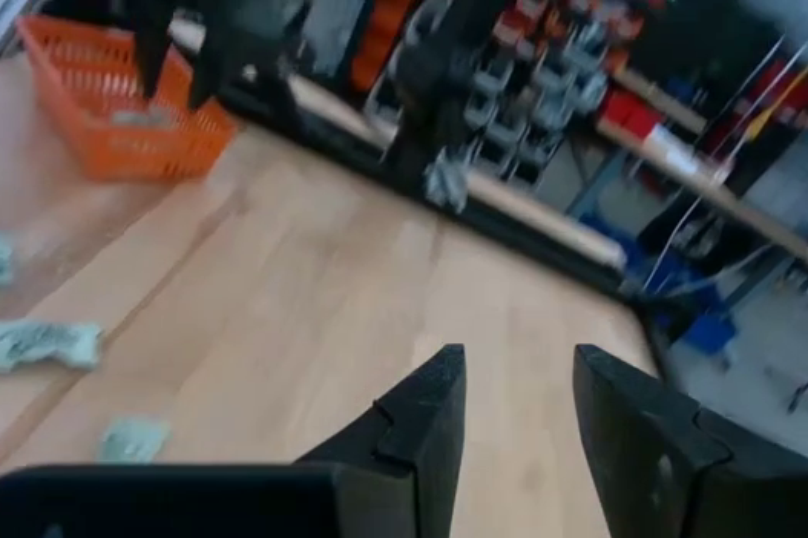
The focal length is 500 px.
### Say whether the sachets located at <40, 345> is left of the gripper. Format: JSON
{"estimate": true}

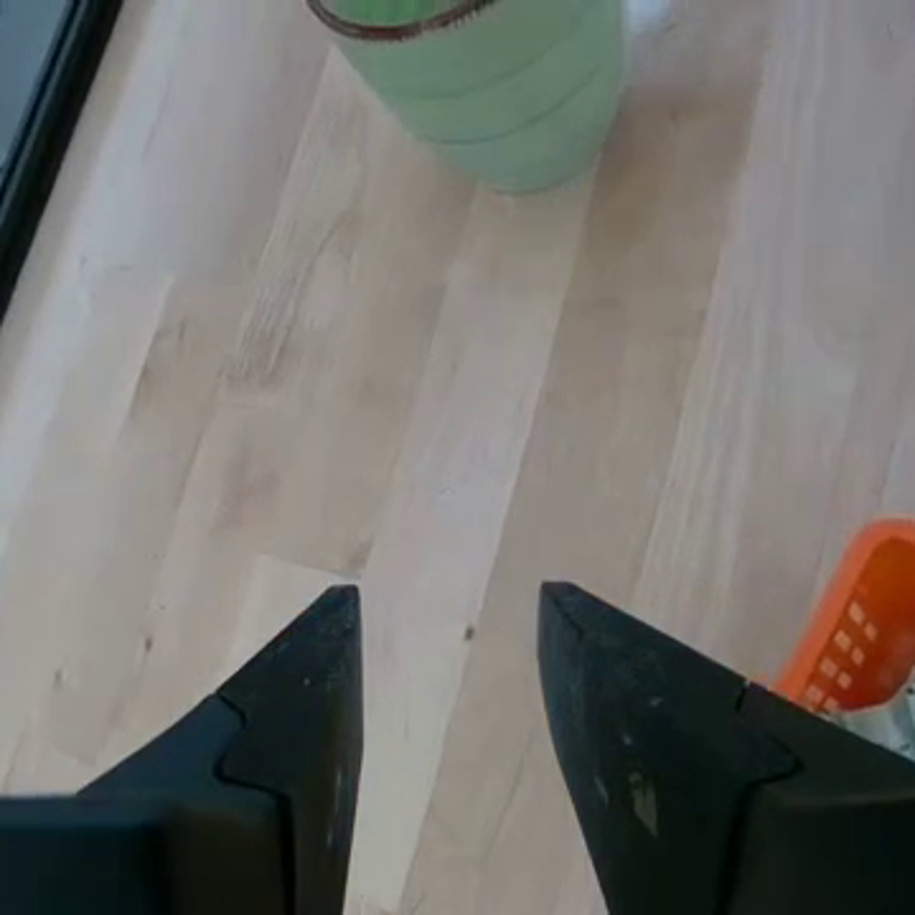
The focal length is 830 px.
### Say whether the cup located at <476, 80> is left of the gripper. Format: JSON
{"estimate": false}

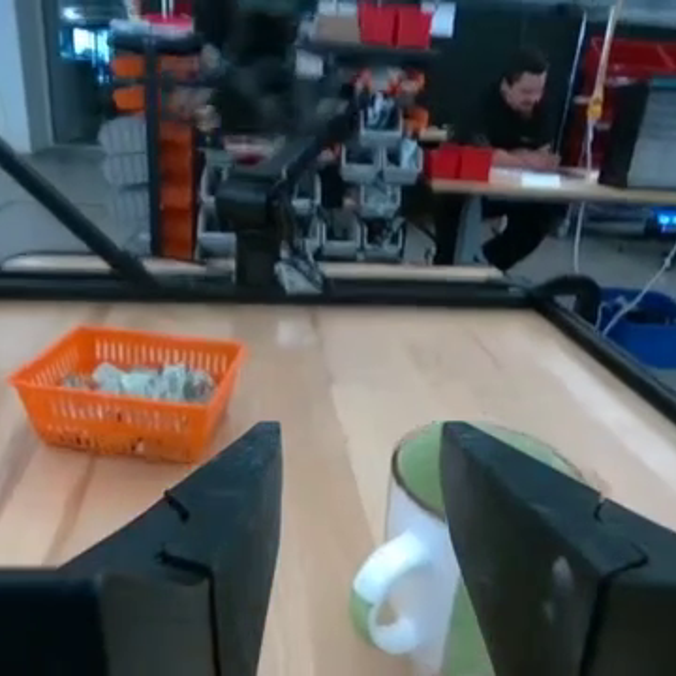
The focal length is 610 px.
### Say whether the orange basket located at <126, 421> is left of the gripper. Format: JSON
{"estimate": true}

